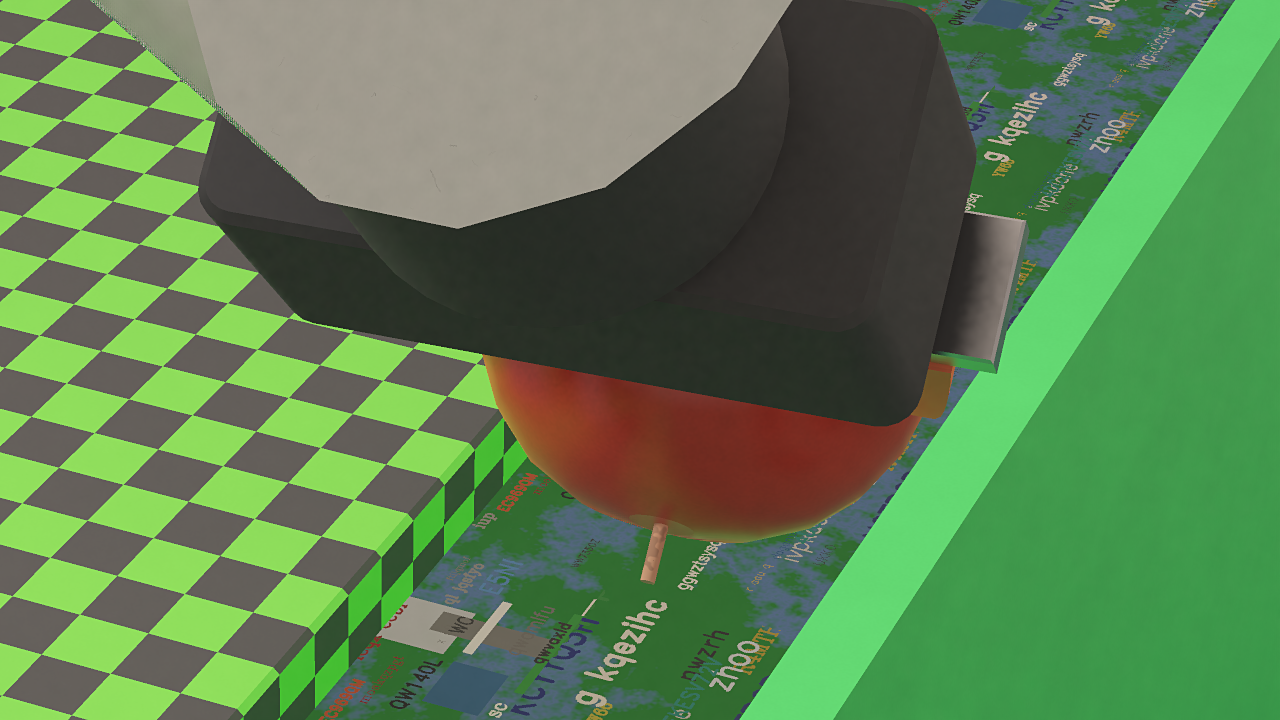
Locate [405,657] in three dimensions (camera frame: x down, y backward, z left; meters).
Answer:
(0.170, -2.398, 0.134)

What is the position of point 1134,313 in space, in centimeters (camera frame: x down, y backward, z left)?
(-1.3, -120.0, -14.2)

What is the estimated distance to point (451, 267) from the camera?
0.58 meters

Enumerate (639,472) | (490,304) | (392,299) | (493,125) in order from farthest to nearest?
(639,472), (392,299), (490,304), (493,125)

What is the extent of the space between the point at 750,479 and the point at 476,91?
0.24m

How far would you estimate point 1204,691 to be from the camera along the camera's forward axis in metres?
1.45

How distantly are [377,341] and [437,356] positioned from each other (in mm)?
21

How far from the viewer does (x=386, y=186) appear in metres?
0.46

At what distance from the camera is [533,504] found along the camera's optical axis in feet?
8.34

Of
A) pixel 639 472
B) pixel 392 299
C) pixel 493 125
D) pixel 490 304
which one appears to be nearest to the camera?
pixel 493 125

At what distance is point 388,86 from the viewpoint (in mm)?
458

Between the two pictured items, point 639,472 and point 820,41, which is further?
point 639,472

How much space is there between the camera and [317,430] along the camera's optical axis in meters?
1.31

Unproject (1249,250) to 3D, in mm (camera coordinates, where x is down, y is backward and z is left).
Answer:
(-35, -1342, -195)

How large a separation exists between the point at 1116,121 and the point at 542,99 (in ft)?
8.40

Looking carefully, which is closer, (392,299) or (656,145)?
(656,145)

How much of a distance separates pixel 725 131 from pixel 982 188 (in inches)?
92.47

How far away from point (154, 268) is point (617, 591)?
109.5cm

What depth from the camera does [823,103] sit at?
23.81 inches

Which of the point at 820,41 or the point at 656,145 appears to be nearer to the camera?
the point at 656,145

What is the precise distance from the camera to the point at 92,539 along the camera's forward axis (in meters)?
1.25

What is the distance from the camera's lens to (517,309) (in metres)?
0.59
